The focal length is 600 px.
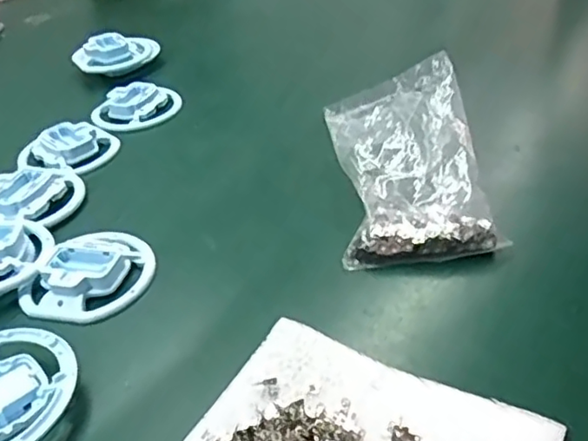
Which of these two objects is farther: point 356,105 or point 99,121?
point 99,121

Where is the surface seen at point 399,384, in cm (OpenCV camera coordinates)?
(6.6, 10.1, 36.9)

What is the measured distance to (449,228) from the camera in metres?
0.479

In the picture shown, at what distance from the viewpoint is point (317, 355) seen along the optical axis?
39.5cm

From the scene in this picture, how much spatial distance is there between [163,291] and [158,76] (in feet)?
1.489

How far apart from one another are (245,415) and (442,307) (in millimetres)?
166

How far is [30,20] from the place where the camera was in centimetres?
107.2

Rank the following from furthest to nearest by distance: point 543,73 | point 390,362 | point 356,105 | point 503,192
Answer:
point 503,192 > point 543,73 > point 356,105 > point 390,362

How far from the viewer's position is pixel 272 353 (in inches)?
15.78

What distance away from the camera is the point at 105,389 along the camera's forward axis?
1.313ft

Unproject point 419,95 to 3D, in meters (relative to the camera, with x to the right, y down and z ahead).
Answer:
(0.120, -0.119, 0.570)

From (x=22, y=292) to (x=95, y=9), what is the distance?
2.517 ft

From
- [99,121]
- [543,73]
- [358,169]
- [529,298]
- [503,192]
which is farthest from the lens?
[503,192]

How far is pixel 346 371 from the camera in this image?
0.382 m

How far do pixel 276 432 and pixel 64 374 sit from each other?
0.151m

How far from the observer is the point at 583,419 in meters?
0.354

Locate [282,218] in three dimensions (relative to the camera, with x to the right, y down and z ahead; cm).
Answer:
(-1.0, -0.2, 54.4)

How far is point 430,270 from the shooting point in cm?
46.9

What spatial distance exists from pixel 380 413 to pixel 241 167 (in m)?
0.332

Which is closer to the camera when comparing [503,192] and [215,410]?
[215,410]

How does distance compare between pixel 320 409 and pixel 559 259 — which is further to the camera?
pixel 559 259

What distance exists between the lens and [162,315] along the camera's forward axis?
17.76 inches

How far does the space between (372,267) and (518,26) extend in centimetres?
120.5
